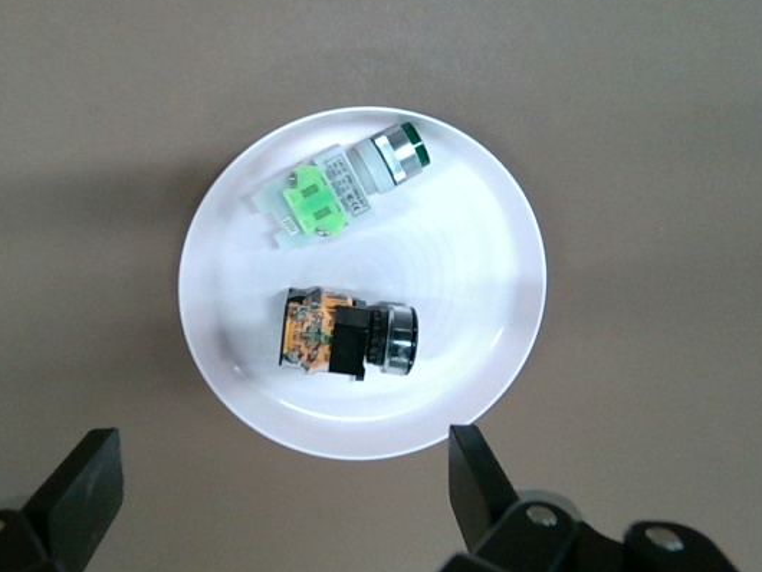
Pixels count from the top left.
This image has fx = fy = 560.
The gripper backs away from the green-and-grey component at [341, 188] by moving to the left.
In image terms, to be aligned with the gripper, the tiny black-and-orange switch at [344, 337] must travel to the left.
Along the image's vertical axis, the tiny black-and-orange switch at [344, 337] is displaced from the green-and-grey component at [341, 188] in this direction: down.
